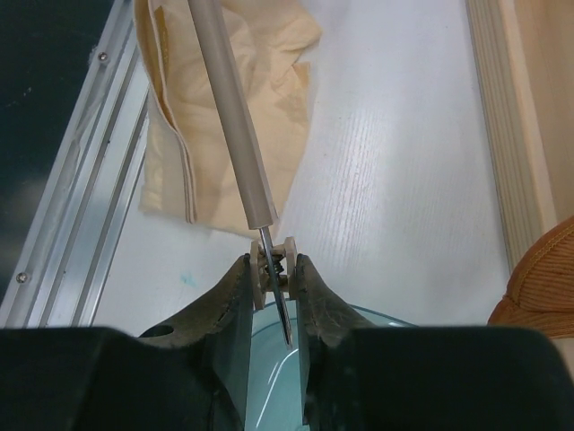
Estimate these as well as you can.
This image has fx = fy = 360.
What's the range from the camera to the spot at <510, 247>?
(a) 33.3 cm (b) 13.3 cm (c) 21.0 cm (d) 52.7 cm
(a)
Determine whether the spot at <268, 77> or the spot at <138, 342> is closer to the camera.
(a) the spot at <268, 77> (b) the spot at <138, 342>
(b)
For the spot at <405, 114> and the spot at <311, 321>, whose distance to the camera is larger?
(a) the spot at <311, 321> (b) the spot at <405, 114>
(b)
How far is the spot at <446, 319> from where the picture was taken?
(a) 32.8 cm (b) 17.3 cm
(a)
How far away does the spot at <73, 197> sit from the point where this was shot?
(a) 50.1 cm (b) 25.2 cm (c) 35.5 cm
(c)
